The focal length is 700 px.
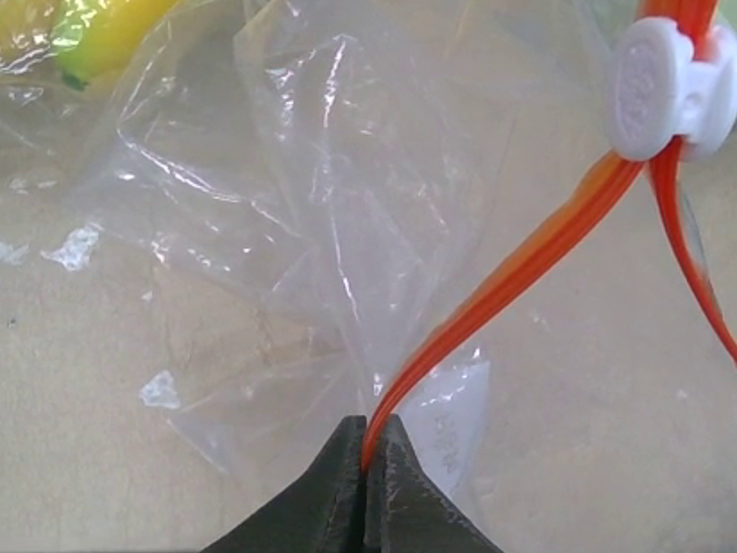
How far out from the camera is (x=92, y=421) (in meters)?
0.300

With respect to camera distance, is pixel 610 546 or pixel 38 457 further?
pixel 610 546

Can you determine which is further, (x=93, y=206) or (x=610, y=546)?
(x=610, y=546)

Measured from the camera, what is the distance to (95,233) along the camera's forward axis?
0.975 feet

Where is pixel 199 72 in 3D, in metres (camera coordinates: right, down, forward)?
(-0.069, -0.084, 0.295)

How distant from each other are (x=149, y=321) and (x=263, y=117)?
0.100 metres

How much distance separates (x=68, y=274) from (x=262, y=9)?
0.136 metres

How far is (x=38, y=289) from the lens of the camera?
0.967 ft

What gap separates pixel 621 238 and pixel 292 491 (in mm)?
275

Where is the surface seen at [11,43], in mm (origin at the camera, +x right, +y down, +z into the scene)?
(-106, -69, 216)

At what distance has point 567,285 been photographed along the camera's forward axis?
1.088ft

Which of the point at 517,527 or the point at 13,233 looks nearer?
the point at 13,233

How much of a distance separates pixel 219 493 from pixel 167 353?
6.7cm

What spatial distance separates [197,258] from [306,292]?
0.159 feet

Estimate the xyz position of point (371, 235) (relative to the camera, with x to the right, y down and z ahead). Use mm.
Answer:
(2, -18, 310)

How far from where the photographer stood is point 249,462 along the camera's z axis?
1.022 ft

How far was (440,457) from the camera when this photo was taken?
0.323 meters

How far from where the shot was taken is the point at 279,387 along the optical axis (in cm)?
31.2

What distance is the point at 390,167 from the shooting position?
311 mm

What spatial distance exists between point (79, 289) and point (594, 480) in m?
0.257

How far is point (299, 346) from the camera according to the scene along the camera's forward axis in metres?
0.312
